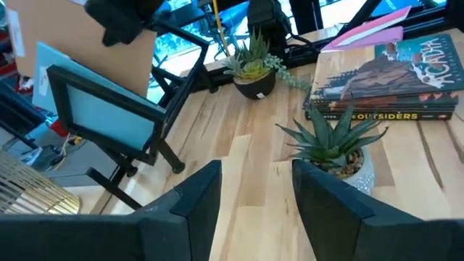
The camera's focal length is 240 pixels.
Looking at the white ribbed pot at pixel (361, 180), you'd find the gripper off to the left in this shot.
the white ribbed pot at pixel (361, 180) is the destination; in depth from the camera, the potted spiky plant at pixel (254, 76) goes closer
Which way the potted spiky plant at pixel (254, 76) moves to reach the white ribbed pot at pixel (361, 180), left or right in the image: right.
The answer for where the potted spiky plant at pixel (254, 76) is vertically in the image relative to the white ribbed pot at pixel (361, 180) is up.
